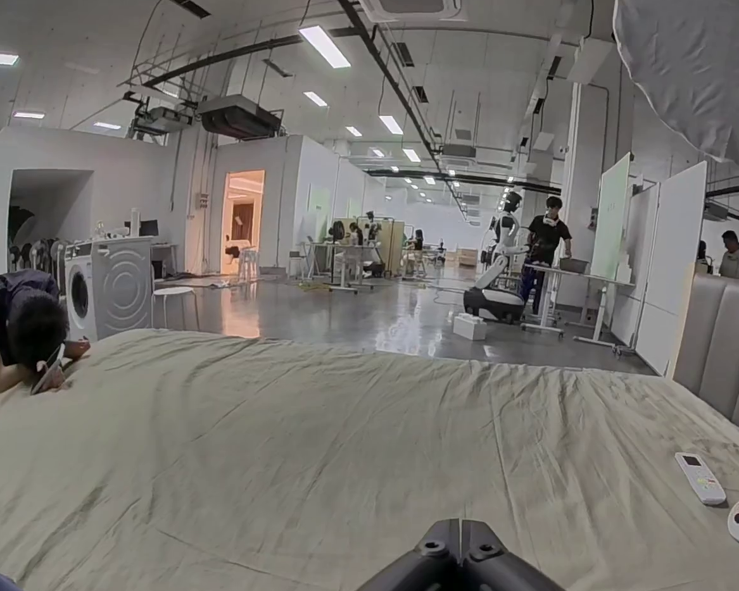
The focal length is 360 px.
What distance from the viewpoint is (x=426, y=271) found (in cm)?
690.9

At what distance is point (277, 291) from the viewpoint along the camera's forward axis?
18.947 feet

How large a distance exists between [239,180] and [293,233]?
2.018 metres

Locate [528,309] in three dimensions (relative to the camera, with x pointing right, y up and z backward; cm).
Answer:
(205.1, -13.3, -436.8)

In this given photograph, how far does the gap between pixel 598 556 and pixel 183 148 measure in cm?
871.7

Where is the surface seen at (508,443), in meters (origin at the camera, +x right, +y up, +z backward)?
(0.219, -0.236, -0.511)

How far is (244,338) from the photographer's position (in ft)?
3.703

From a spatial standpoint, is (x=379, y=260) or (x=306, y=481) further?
(x=379, y=260)

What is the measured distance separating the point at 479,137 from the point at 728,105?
731.0cm

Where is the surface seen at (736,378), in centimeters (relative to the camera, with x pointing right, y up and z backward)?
(82.9, -14.8, -50.4)

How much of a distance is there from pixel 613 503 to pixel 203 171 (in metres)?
8.590

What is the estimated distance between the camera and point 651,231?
106.46 inches

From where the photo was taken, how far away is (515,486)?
1.311 feet

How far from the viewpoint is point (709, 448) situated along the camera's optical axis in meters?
0.412

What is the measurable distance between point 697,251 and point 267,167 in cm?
744.3

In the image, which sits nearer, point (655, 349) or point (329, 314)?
point (655, 349)

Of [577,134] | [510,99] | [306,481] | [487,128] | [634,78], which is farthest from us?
[487,128]

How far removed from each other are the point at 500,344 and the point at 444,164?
5421 millimetres

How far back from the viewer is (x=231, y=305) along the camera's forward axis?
186.16 inches

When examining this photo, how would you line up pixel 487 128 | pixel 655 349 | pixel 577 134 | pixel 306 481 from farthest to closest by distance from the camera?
pixel 487 128, pixel 577 134, pixel 655 349, pixel 306 481

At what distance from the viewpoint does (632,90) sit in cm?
455.7

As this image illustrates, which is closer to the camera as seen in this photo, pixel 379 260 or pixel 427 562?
pixel 427 562

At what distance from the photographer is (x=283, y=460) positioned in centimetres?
47.0
